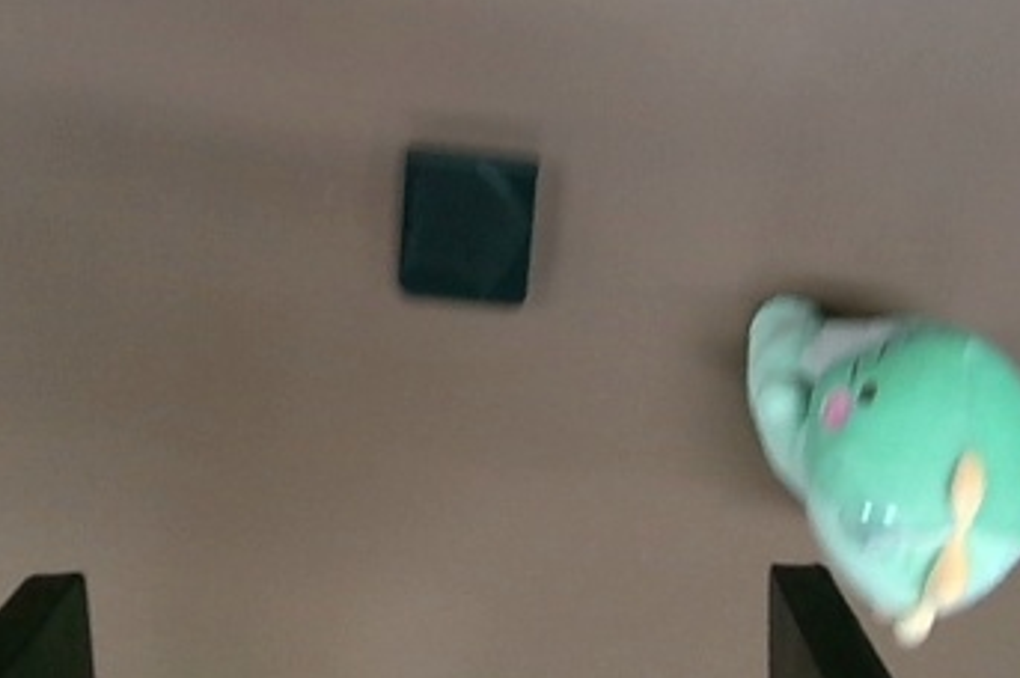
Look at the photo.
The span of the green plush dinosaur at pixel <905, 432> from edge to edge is 4.2 inches.
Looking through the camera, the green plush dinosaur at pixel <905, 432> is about 18.5 inches away.
